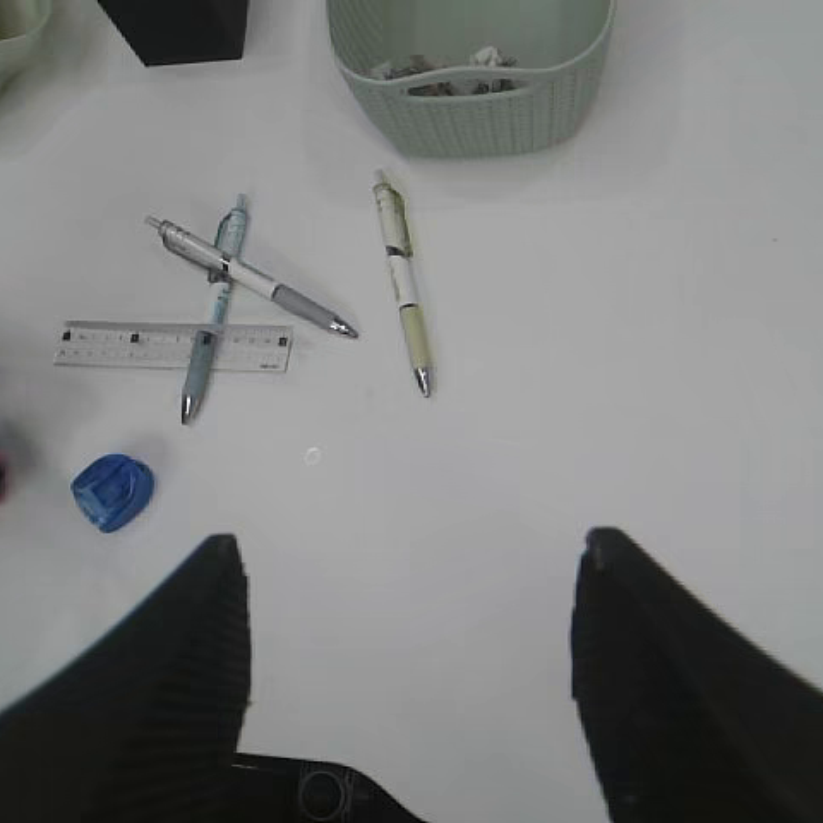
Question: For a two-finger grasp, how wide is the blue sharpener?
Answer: approximately 1.7 in

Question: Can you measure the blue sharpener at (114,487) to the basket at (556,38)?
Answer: approximately 15.0 in

